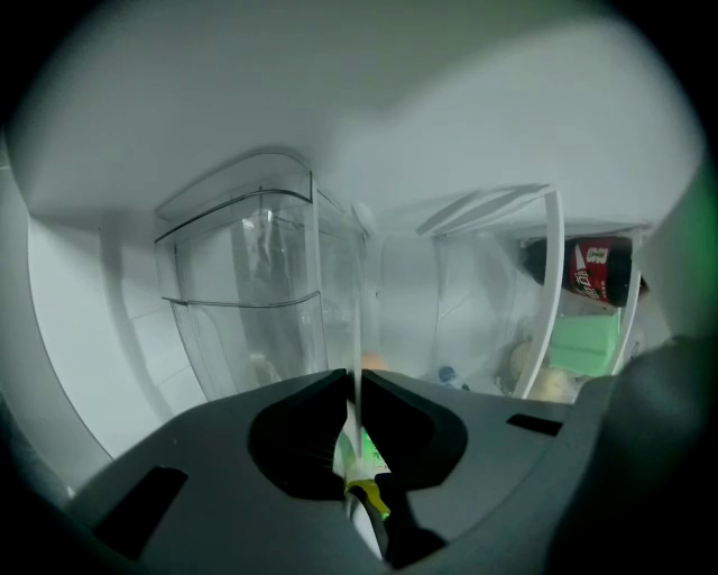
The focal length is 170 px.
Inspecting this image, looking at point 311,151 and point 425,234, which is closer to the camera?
point 311,151

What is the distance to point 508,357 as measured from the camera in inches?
13.22

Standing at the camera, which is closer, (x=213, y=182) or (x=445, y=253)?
(x=213, y=182)

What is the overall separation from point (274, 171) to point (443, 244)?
0.357 metres

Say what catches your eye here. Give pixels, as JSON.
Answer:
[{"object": "clear bin", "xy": [241, 281]}]

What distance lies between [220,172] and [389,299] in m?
0.363

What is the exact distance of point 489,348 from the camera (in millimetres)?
363

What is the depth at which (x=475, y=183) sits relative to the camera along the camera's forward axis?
0.094m

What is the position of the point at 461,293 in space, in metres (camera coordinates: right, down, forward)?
(0.240, 0.014, 0.353)

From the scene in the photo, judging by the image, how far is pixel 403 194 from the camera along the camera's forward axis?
0.129 metres

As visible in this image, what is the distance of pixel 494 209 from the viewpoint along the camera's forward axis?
0.422 feet

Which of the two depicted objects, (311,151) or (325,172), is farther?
(325,172)

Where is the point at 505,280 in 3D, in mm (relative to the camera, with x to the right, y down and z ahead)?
(352, -18, 327)

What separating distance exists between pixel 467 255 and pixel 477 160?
32.5cm

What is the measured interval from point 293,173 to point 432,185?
96mm

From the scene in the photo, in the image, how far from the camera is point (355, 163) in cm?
8.0

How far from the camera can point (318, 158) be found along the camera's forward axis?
0.239 feet

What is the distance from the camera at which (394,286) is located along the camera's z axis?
377mm
